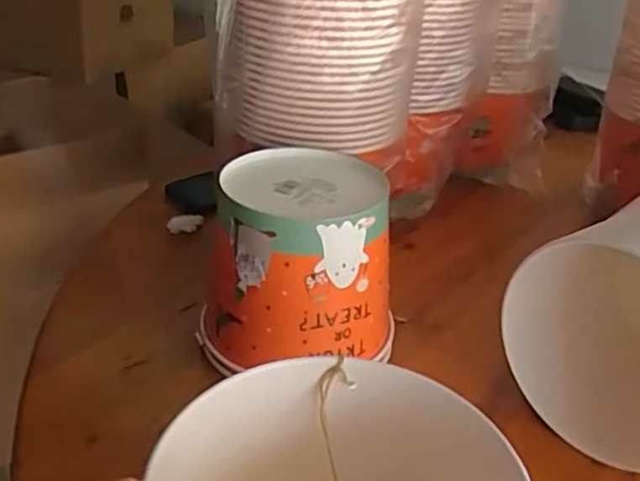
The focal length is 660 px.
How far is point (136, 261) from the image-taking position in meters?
0.682

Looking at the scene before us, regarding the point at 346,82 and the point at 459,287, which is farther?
the point at 459,287

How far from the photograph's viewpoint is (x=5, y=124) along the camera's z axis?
1.364 metres

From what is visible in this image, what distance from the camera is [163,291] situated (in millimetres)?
629

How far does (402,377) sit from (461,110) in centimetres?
47.3

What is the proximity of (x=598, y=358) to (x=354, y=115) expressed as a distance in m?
0.293

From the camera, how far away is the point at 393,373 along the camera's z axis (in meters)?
0.348

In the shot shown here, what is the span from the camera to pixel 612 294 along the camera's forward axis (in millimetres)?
541

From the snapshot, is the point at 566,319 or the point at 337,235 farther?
the point at 566,319

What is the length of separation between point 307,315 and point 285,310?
0.017m

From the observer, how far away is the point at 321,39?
0.557 m

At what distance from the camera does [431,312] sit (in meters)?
0.630

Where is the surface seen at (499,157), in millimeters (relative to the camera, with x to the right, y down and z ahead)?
(238, -110, 881)

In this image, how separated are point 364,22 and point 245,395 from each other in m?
0.352

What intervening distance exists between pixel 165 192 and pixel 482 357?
44.7 centimetres

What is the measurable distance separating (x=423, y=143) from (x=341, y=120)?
177 millimetres

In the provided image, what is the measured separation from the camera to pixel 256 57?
0.583 m

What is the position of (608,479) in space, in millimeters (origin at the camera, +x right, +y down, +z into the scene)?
(201, 167, 463)

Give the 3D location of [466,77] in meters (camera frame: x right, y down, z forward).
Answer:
(0.163, -0.181, 0.737)

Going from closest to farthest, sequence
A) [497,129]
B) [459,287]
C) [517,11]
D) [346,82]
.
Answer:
[346,82] < [459,287] < [517,11] < [497,129]

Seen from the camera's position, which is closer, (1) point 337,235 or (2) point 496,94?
(1) point 337,235

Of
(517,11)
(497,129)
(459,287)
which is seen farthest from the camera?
(497,129)

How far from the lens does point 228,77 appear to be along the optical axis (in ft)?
1.981
